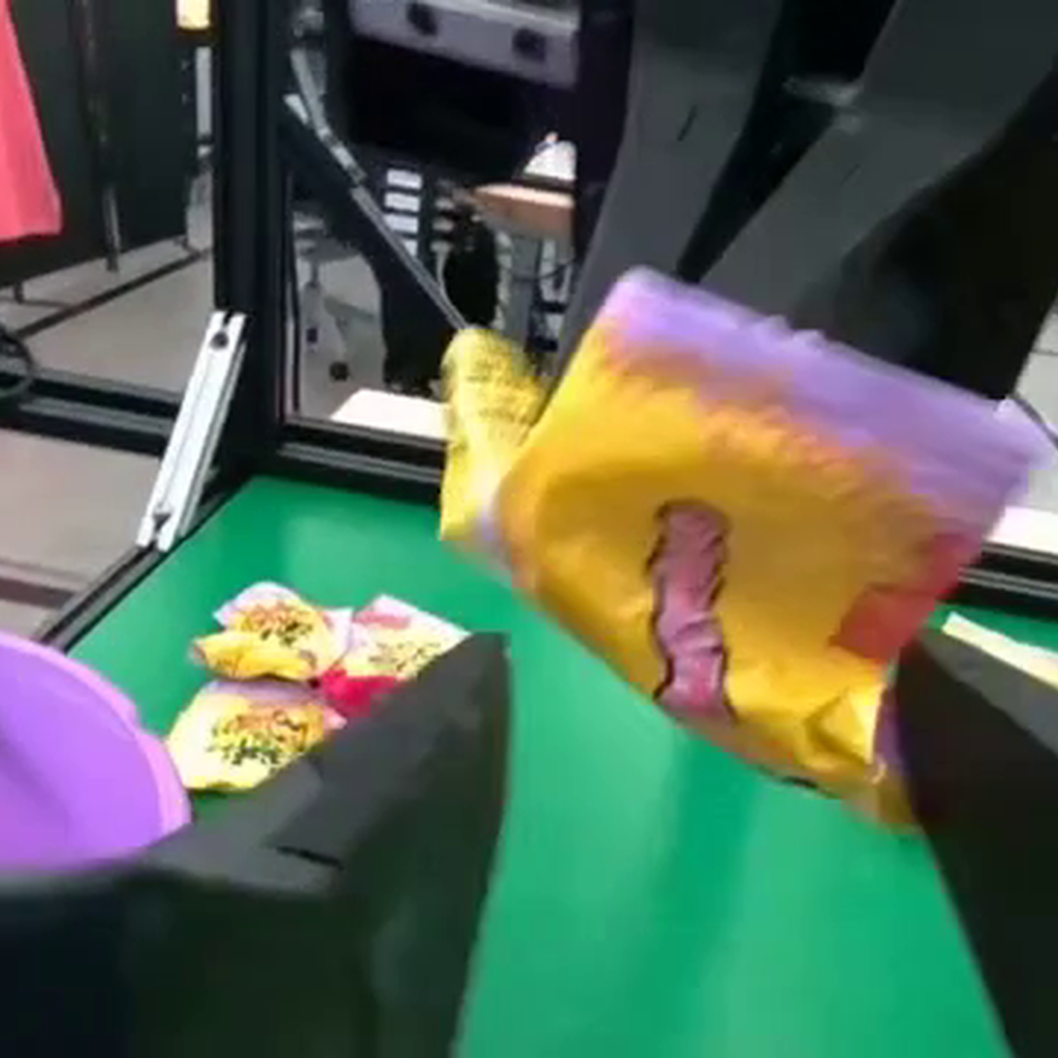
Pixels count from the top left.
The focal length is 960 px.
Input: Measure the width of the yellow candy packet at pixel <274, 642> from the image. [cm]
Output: roughly 5.6 cm
